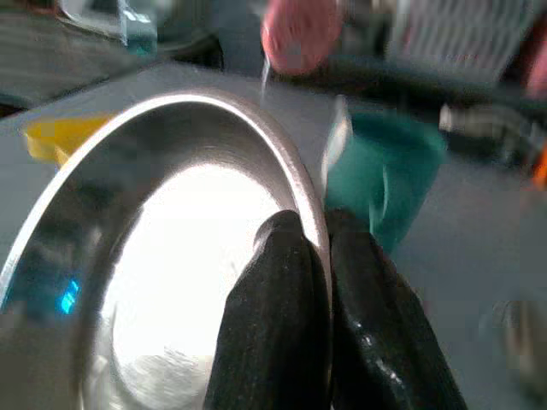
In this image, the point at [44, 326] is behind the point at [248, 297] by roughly 0.092 m.
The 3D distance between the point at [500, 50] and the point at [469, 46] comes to 0.055 m.
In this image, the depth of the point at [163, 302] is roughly 0.150 m.
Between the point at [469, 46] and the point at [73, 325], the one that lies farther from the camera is the point at [469, 46].
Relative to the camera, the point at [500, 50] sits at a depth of 0.616 m.
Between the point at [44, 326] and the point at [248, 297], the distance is 0.140 m.
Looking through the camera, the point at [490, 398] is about 0.178 m away.
